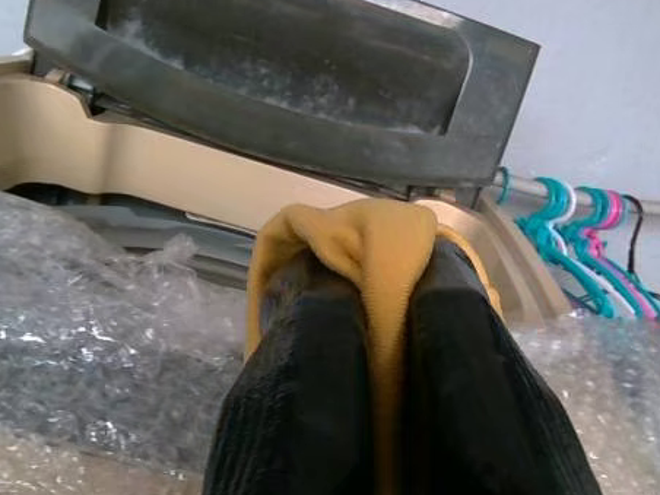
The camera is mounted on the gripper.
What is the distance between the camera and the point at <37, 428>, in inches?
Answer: 8.4 in from the camera.
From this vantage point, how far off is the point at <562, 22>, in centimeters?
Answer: 70.4 cm or so.
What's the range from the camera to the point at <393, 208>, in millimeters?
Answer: About 84 mm from the camera.
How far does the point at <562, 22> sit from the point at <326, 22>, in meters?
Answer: About 0.333 m.
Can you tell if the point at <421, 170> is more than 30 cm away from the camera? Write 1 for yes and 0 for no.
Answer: 1
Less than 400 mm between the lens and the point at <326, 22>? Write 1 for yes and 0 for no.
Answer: 0
